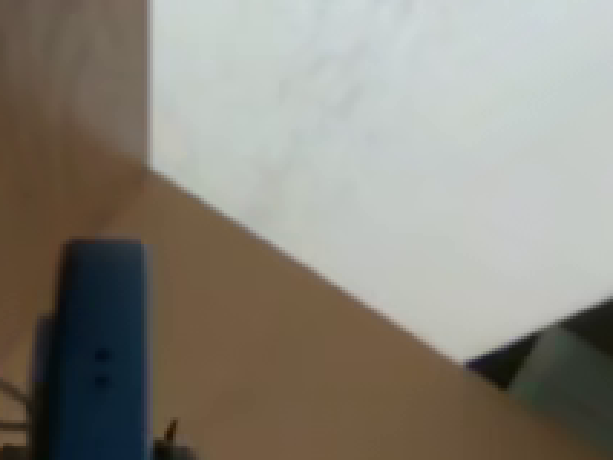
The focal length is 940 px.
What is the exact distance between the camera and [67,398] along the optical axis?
0.076 meters

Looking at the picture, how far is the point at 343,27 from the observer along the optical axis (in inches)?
21.09

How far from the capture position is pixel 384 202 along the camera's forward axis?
0.719 metres

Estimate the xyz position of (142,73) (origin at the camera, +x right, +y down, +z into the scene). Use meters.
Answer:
(-0.131, -0.124, 0.732)

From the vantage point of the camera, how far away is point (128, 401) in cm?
7.7

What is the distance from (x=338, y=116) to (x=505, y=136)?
125 mm

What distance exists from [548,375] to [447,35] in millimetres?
530

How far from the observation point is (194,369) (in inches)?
35.46

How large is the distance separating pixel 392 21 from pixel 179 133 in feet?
1.171

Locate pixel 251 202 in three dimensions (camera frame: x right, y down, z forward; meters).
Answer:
(-0.054, -0.026, 0.882)

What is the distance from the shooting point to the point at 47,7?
0.477 m

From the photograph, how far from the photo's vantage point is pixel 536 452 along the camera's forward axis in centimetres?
92.1

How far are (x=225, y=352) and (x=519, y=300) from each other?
0.293m

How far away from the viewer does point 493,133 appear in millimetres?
554

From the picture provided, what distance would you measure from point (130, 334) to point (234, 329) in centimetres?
84.3

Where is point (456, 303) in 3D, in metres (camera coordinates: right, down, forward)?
(0.116, 0.059, 0.815)

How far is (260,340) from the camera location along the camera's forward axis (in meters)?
0.918
